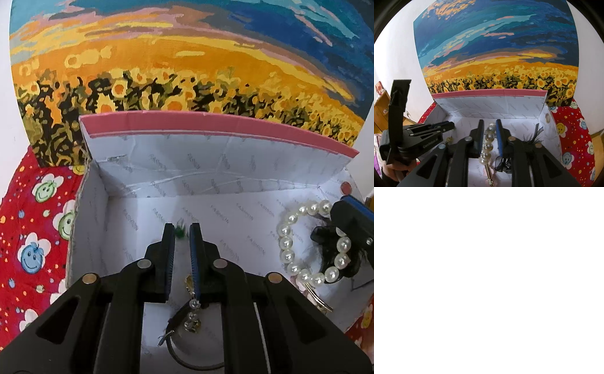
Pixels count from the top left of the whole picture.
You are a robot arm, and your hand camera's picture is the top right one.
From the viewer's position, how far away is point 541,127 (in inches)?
6.32

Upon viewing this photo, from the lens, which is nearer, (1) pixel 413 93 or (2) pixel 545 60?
(2) pixel 545 60

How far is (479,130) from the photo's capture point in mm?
89

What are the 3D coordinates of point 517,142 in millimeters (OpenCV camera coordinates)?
(25, 37, 68)

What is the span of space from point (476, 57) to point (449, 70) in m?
0.09

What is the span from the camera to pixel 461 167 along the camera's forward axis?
0.136ft

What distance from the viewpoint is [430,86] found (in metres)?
0.28

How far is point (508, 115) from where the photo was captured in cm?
20.2

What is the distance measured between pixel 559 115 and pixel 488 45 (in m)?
0.24

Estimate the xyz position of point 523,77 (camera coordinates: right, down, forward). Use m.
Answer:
(0.078, -0.052, 0.187)

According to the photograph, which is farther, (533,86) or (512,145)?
(533,86)

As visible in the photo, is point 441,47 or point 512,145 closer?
point 512,145

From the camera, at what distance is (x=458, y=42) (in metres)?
0.17

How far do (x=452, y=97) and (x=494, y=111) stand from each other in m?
0.11

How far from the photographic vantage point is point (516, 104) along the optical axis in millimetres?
169

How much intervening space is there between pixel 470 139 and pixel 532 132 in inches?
5.67

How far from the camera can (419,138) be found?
84mm
